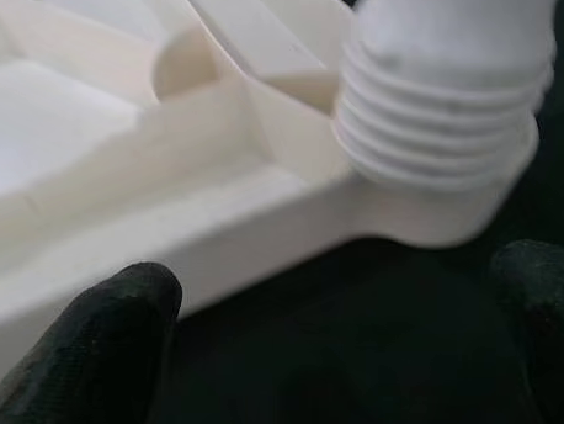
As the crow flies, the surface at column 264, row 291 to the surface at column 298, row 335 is 0.018 metres.
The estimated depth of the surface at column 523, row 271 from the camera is 0.078 metres.
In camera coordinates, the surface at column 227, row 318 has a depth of 0.145 metres.
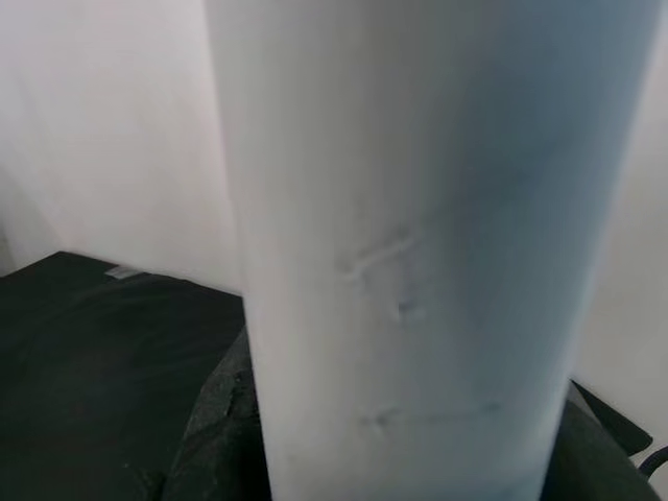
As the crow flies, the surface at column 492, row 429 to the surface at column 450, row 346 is 0.017 metres.
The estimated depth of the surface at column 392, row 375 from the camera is 0.056 metres.
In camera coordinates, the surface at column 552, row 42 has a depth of 0.042 metres.
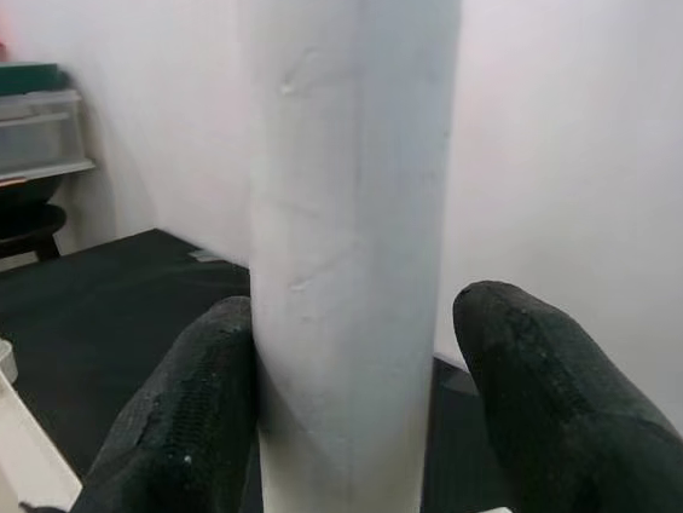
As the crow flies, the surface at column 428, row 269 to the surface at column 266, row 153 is 0.030 metres.
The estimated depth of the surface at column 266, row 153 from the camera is 0.070 metres.
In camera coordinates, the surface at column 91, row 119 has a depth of 1.000 metres.
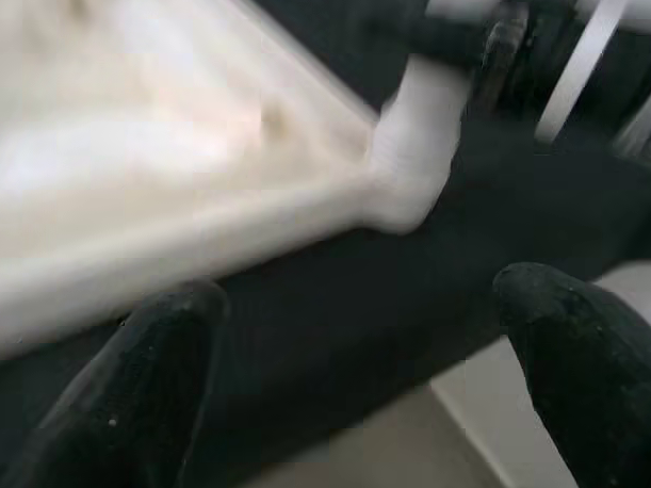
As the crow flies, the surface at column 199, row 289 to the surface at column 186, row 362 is 0.019 metres.
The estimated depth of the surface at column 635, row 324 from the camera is 0.069 metres.
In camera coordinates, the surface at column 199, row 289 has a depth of 0.091 metres.
